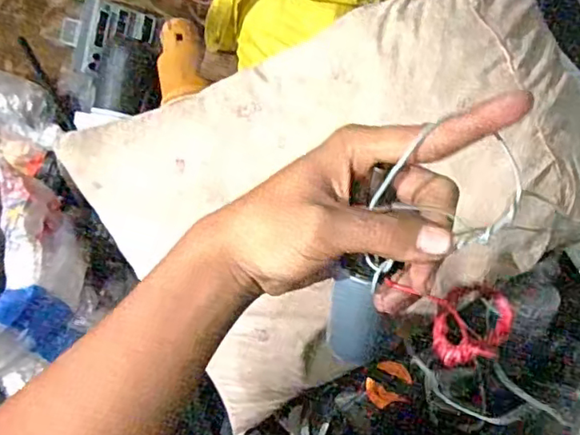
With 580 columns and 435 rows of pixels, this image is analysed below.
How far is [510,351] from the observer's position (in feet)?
2.30

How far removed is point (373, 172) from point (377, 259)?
1.69 inches

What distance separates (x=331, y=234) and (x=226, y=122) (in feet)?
1.25

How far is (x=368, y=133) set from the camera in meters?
0.28

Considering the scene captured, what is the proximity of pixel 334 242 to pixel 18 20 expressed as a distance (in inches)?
29.38

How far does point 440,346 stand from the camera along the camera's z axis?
330 mm

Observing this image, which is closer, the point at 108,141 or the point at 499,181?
the point at 499,181

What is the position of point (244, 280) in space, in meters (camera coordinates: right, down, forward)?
(-0.024, 0.033, 0.305)

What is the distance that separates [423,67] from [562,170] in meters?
0.18

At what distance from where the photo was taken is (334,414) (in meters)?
0.70

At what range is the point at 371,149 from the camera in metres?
0.28

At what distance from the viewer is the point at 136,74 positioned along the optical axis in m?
0.80

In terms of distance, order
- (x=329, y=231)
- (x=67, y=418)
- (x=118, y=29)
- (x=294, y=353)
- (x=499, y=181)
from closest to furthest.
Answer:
1. (x=329, y=231)
2. (x=67, y=418)
3. (x=499, y=181)
4. (x=294, y=353)
5. (x=118, y=29)

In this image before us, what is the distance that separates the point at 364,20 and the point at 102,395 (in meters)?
0.48

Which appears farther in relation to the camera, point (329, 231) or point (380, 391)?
point (380, 391)

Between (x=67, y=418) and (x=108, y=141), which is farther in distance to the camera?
(x=108, y=141)

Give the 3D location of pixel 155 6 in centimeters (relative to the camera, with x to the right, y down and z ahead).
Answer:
(-19.6, -30.9, 85.9)

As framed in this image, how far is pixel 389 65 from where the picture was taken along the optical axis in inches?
22.96

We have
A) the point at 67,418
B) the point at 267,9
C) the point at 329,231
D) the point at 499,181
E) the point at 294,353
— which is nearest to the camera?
the point at 329,231

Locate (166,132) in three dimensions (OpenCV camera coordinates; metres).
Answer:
(-0.132, -0.091, 0.628)

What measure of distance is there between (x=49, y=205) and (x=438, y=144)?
581mm

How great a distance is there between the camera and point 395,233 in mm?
261

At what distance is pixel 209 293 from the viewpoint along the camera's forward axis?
0.990 feet
